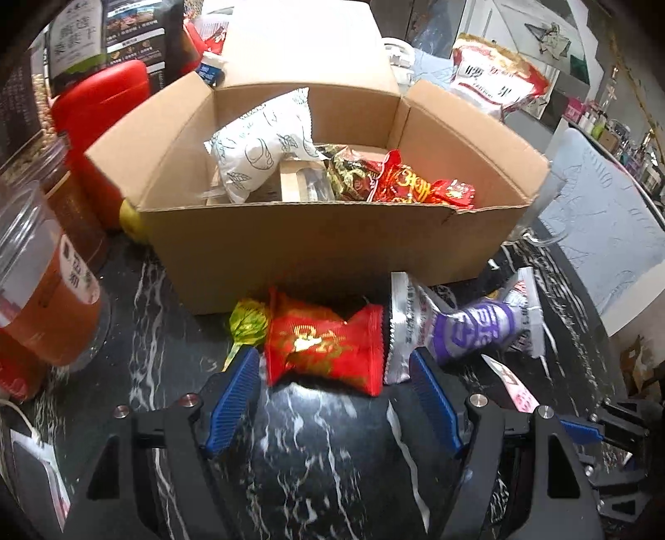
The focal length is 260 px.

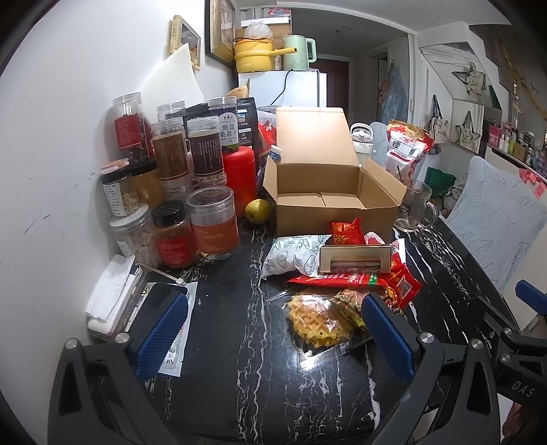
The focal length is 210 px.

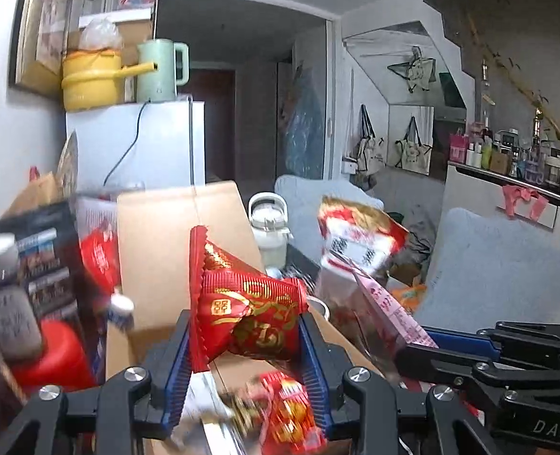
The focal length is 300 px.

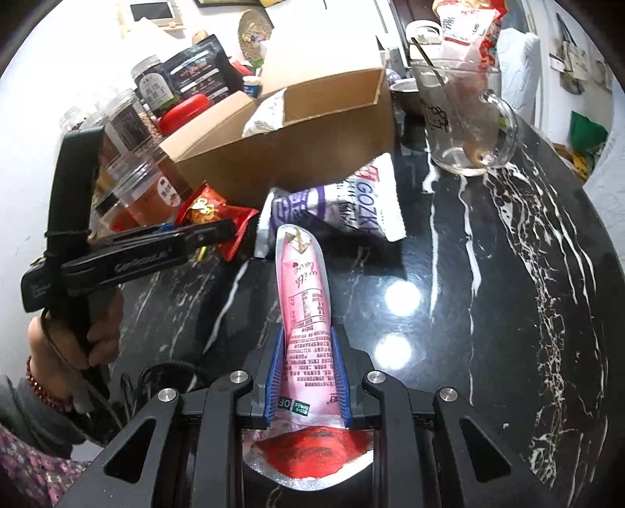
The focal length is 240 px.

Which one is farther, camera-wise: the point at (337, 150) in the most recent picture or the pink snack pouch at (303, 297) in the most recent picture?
The point at (337, 150) in the most recent picture
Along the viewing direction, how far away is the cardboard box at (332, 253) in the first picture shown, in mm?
122 millimeters
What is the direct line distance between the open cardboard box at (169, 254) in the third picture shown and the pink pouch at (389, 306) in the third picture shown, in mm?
367 millimeters
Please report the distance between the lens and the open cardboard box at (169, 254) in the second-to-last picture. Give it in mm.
433 millimeters
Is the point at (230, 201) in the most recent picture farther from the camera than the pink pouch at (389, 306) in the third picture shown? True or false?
True
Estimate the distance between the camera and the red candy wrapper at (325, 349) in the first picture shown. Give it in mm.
120 millimeters
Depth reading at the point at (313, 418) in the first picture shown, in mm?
125 millimeters
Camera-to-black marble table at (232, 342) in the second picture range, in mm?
237 millimeters
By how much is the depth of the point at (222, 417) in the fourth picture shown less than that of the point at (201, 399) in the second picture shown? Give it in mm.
114 millimeters
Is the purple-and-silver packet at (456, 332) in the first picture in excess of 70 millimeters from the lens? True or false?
True
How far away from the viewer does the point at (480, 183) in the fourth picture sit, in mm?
176 millimeters
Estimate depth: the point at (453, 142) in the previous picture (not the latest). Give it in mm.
1568 millimeters
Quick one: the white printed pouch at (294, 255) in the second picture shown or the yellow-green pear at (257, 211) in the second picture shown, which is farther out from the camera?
The yellow-green pear
